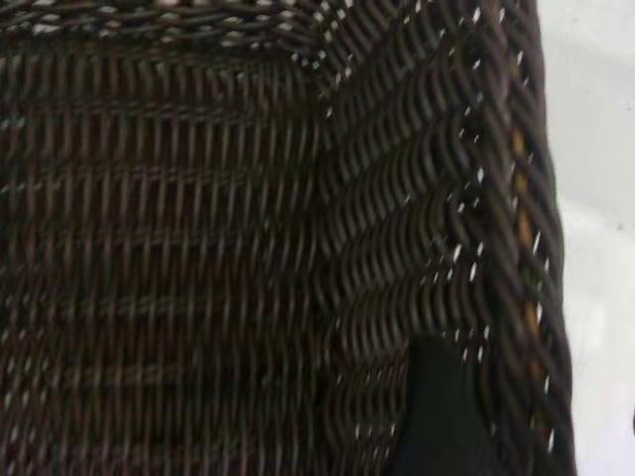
the point at <434, 379> vs the point at <243, 169>, which is further away
=> The point at <243, 169> is the farther one.
So how far away from us is the point at <619, 270> in this picture? Give it in centimetres. Round it.
=> I'd say 27cm.
Find which of the point at <162, 90> and the point at <584, 114> lies farther from the camera.
=> The point at <584, 114>.
How far is the point at <278, 51> from where the picture was taken? Give it in centimetres. Round it.
=> 26cm or so.
What's the camera depth reading for the point at <156, 73>? Give it in centimetres. Round it.
=> That's 25cm.
dist the point at <584, 114> to the point at <243, 169>? Give it in centimetres. Round it.
=> It's about 17cm.
